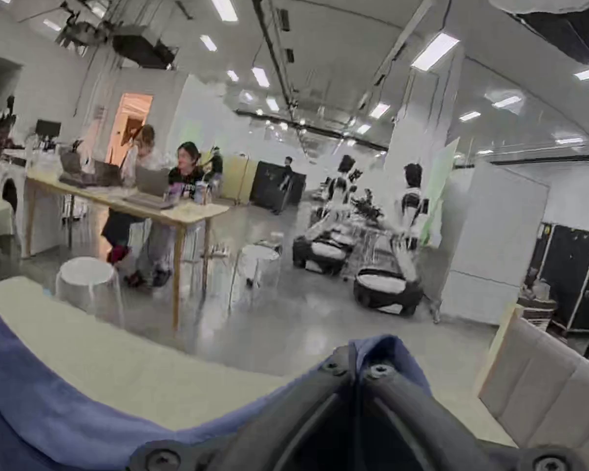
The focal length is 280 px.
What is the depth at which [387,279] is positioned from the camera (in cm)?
267.2

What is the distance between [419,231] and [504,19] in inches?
171.40

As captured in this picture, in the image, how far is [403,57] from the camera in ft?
18.750

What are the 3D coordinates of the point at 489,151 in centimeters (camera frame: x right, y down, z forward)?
(602.1, -272.0, 697.0)

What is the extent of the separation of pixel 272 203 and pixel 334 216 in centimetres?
459.5

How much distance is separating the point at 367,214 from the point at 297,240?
1.252 m

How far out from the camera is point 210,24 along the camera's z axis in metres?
6.324

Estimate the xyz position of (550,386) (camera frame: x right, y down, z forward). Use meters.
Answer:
(0.675, 0.444, 0.462)

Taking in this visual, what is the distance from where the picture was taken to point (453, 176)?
305.6 centimetres

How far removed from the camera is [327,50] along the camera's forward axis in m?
6.568

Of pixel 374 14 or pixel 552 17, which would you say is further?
pixel 374 14

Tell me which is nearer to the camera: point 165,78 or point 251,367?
point 251,367

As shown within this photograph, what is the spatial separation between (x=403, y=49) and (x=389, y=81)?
40.68 inches

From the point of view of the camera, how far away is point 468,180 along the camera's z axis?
255.9 centimetres

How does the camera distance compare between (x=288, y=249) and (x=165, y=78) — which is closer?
(x=288, y=249)

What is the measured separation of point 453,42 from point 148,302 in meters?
4.327

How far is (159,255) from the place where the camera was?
2158 mm

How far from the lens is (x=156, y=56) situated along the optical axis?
5.287 metres

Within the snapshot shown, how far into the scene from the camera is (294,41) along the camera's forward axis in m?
6.689

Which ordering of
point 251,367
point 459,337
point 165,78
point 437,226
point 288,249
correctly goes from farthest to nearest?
point 165,78 > point 288,249 > point 437,226 > point 459,337 > point 251,367

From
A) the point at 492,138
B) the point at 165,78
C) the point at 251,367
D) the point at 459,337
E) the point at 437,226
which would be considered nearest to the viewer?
the point at 251,367

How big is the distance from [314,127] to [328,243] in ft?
18.243

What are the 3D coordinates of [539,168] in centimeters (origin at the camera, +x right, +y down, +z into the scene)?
(710.9, -205.0, 578.5)
